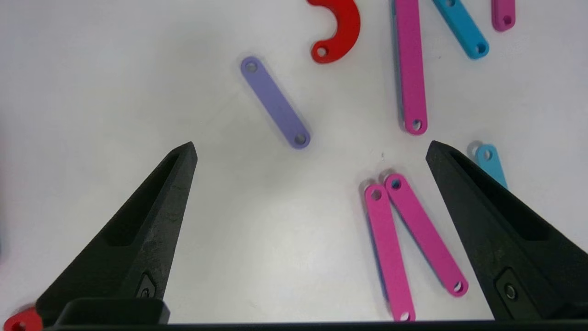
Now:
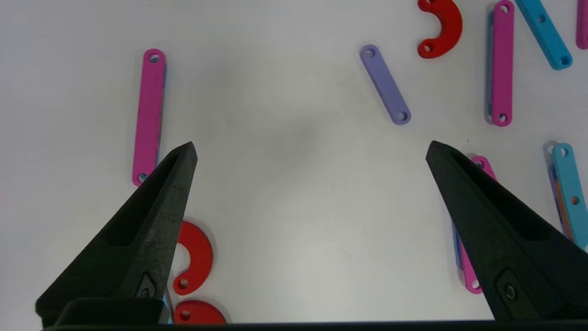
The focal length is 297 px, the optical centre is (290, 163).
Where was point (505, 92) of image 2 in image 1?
[417, 95]
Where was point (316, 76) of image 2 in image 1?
[189, 103]
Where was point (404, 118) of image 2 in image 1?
[304, 140]
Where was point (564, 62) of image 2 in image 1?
[480, 50]
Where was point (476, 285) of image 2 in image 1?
[405, 315]
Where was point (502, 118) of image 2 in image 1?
[417, 126]
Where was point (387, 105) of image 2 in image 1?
[280, 128]
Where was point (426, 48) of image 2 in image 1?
[321, 51]
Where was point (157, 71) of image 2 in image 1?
out of view
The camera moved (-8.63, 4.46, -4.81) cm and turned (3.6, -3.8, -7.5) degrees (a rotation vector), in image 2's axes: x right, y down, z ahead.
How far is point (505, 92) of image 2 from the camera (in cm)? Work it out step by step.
Match in image 1: (417, 95)
Lens distortion: small
Corrected for the turn = (417, 95) rotated by (-3.6, 3.8, 7.5) degrees = (446, 131)
Parallax in x = 446 - 505 = -59 px
Pixels from centre = 446 - 290 = 156 px
Depth = (focal length * move right - pixels from centre * move ahead) / parallax = (297 * (-8.63) - 156 * (-4.81)) / (-59) = (-2563.11 - (-750.36)) / (-59) = -1812.75 / (-59) = 30.7 cm
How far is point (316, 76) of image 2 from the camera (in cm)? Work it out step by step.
Match in image 1: (189, 103)
Lens distortion: small
Corrected for the turn = (189, 103) rotated by (-3.6, 3.8, 7.5) degrees = (219, 112)
Parallax in x = 219 - 316 = -97 px
Pixels from centre = 219 - 290 = -71 px
Depth = (focal length * move right - pixels from centre * move ahead) / parallax = (297 * (-8.63) - (-71) * (-4.81)) / (-97) = (-2563.11 - 341.51) / (-97) = -2904.62 / (-97) = 29.9 cm
